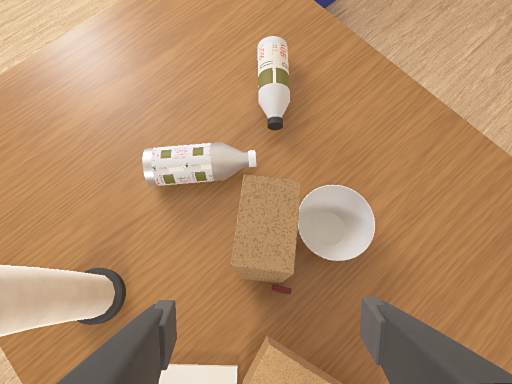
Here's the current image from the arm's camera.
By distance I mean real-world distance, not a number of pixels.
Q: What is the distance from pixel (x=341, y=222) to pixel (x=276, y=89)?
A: About 27.4 cm
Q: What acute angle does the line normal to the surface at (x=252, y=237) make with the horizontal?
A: About 90°
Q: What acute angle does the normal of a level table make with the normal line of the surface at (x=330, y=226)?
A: About 0°
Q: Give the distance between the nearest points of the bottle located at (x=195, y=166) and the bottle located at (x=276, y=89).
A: About 5.8 cm
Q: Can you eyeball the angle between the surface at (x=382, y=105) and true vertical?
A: About 90°
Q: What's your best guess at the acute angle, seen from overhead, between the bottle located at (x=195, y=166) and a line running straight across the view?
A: About 5°
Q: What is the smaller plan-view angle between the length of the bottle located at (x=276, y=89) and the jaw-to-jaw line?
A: About 90°
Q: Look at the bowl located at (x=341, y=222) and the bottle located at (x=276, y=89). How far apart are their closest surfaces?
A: About 14.7 cm
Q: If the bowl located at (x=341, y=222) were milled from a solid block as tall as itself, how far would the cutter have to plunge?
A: About 5.9 cm
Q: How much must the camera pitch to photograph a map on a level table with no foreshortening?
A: About 18°
